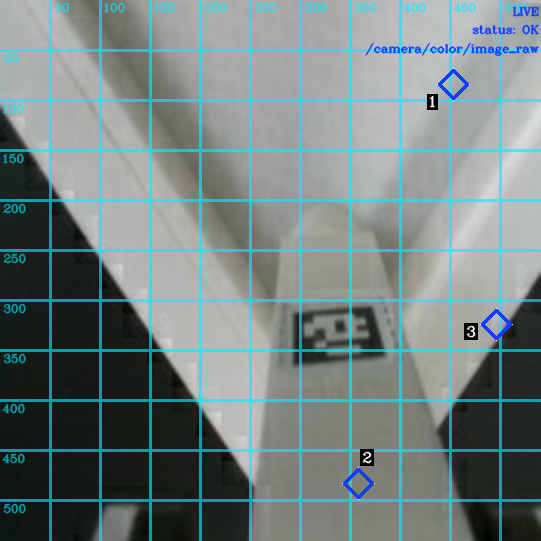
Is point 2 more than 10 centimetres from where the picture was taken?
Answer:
No.
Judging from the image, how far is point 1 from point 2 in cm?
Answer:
Around 13.0 centimetres.
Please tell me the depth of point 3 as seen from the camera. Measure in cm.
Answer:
Around 16.4 centimetres.
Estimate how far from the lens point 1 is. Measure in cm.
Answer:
Maybe 17.8 centimetres.
